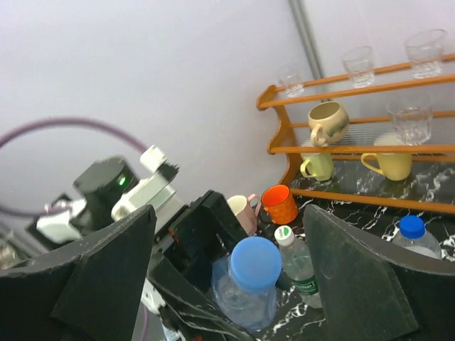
How far should the hand move laterally to line up with the round blue cap at 257,264? No need to be exact. Answer: Right: 19 mm
So how far away from us is the round blue cap at 257,264 in this picture? No need to be exact. Answer: 175 mm
